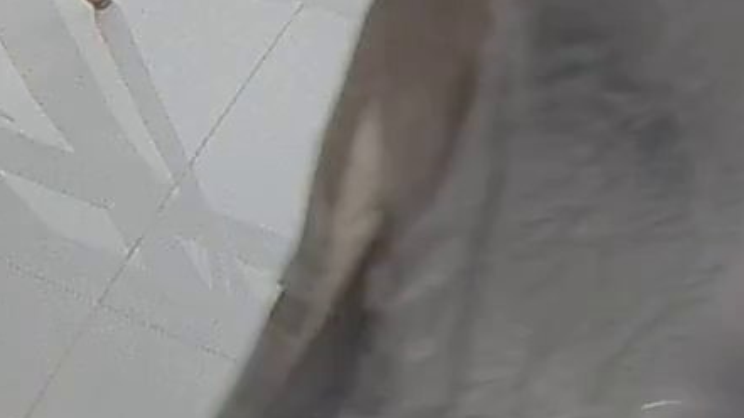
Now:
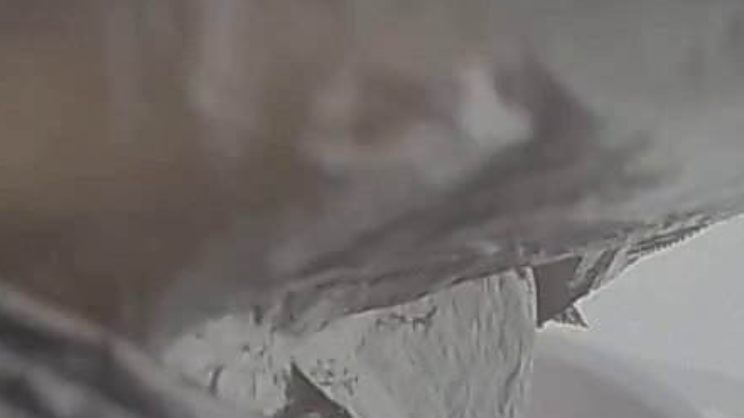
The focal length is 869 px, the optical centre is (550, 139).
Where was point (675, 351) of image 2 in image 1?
out of view
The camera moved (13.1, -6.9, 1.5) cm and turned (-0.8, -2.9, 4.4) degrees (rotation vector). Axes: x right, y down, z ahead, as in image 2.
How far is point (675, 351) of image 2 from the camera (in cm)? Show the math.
In image 1: out of view, so can't triangulate
Depth by eye: about 53.9 cm
